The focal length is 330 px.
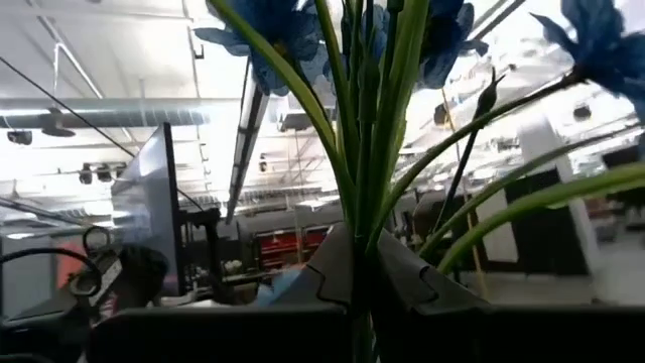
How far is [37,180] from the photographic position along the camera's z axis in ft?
12.653

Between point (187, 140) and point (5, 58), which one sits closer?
point (5, 58)

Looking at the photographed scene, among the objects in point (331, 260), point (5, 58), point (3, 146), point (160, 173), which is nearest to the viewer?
point (331, 260)

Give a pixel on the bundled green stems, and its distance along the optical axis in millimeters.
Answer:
(359, 237), 93 millimeters

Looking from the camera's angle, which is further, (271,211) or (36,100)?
(271,211)

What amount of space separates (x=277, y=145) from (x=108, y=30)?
2.178 metres

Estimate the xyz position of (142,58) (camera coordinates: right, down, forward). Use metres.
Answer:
(-1.597, -1.077, 2.838)

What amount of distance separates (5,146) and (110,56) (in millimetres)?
1685

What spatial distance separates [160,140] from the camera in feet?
2.624

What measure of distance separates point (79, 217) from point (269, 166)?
2.356m

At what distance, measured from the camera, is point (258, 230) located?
3.966m

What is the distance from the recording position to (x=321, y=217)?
418.0 cm

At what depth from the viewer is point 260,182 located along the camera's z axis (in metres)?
4.249

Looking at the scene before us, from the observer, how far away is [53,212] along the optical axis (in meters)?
3.844

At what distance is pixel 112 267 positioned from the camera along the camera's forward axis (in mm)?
454

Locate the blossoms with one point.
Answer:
(301,40)

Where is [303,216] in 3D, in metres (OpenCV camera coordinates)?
(-0.282, 0.418, 4.150)

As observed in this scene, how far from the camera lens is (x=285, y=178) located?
14.154ft

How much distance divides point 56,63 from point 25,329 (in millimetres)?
3288
